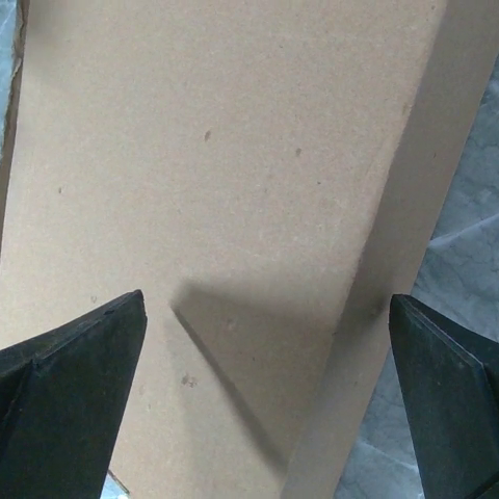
Q: Where along the depth axis is the box at pixel x=232, y=155, counting from the camera?
1: 5 in 2: 9 in
A: 1
Q: Is the box at pixel x=232, y=155 on the gripper's right or left side?
1: right 2: left
A: 2
